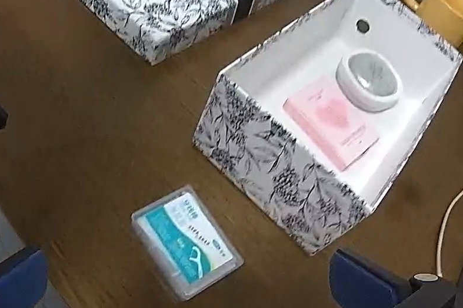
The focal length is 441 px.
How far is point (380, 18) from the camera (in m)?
0.47
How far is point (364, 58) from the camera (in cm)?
47.9
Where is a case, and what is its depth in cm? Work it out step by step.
Location: (187, 242)
Edge pixels: (159, 199), (213, 285)
Apparent span = sqrt((213 - 159)^2 + (285 - 199)^2) = 102 px
True span: about 8.0 cm
Depth = focal length * true span / apparent span = 441 * 8.0 / 102 = 34.6 cm
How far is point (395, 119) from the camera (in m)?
0.47
